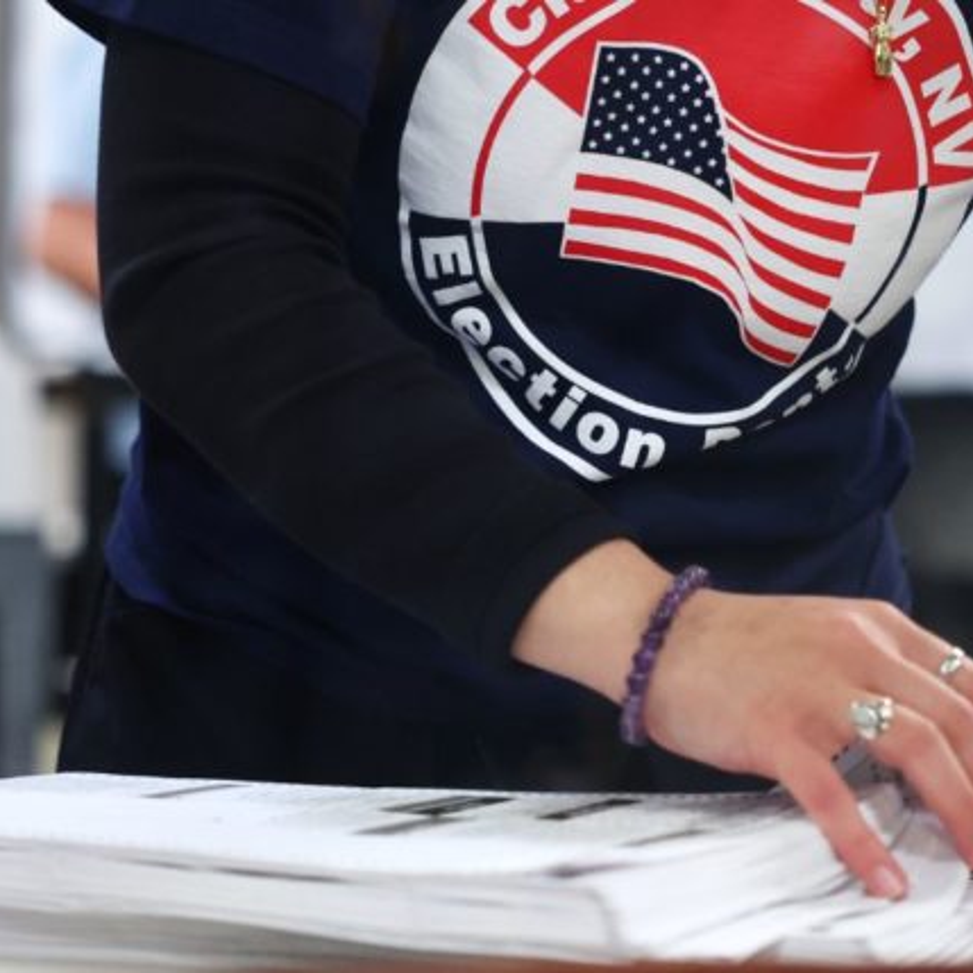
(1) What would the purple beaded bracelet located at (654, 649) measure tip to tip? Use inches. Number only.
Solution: 2.7
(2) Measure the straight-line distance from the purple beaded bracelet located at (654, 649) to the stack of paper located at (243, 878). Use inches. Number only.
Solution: 7.3
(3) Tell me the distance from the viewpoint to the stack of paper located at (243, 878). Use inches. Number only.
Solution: 40.3
